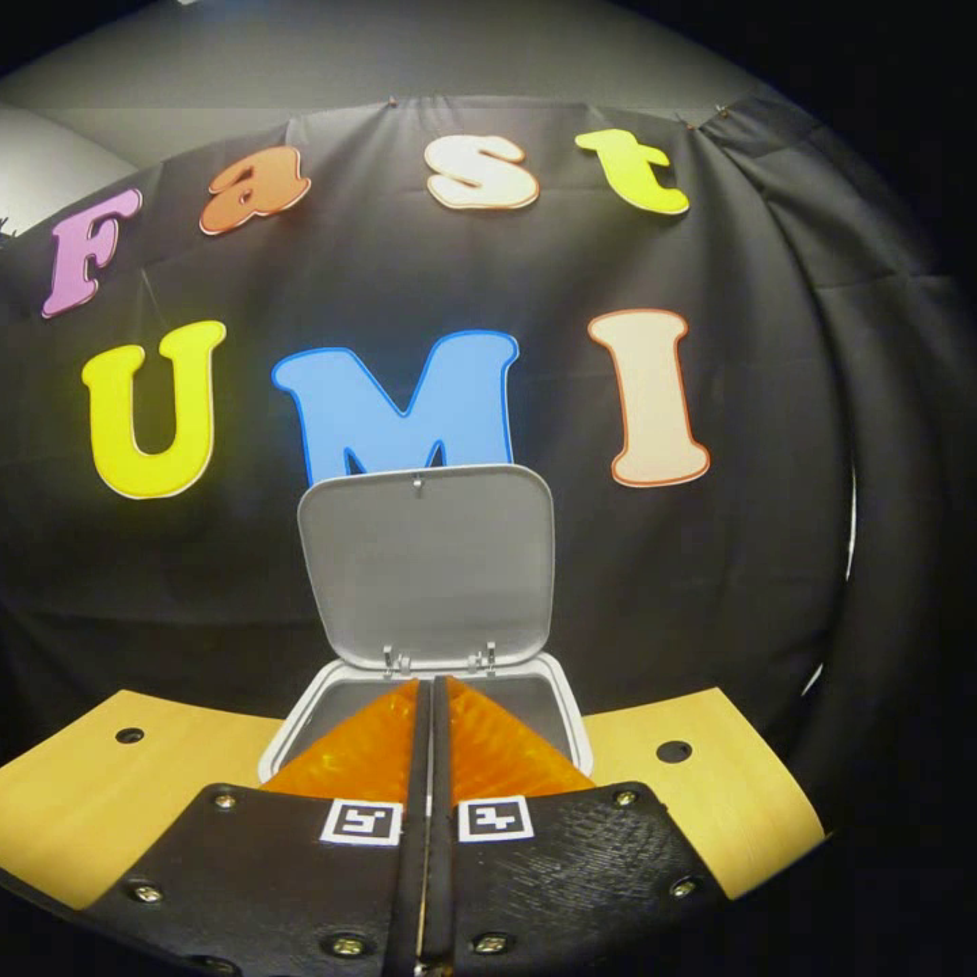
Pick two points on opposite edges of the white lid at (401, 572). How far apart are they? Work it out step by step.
Physical span: about 18.5 cm
Edge pixels: (311, 579), (554, 561)
Span in pixels = sqrt((554 - 311)^2 + (579 - 561)^2) = 244 px
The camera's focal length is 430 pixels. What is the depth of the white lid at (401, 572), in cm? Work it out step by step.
Distance = focal length * physical span / span in pixels = 430 * 18.5 / 244 = 32.6 cm
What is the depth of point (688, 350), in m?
0.543
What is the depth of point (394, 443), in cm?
57.0
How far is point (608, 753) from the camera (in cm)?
46.7
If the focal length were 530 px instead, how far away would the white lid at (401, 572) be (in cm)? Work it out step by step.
Distance = focal length * physical span / span in pixels = 530 * 18.5 / 244 = 40.2 cm
